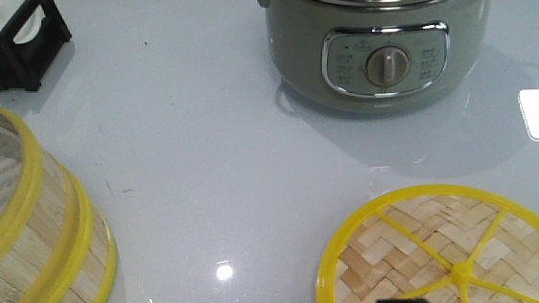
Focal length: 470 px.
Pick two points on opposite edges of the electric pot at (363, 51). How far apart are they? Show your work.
True span ≈ 22.3 cm
Edge pixels: (269, 51), (479, 51)
Apparent span = 479 − 269 = 210 px
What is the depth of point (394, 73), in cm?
45.3
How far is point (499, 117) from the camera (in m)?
0.52
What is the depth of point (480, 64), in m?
0.58
